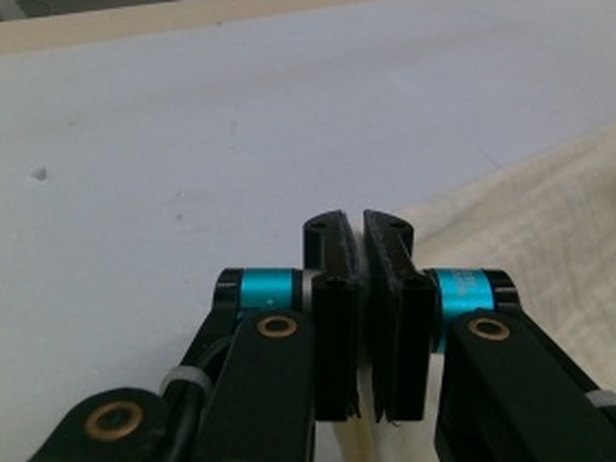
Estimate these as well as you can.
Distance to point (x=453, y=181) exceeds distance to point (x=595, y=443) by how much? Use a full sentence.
The distance from the camera to point (x=453, y=181) exceeds that to point (x=595, y=443) by 167 mm.
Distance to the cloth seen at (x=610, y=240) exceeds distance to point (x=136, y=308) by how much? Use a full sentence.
The distance from the camera to the cloth seen at (x=610, y=240) exceeds that to point (x=136, y=308) by 43 mm.
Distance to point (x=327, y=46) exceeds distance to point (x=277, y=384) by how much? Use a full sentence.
The distance from the camera to point (x=327, y=46) exceeds that to point (x=277, y=384) by 224 mm.
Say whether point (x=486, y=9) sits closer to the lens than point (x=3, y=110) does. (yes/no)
no
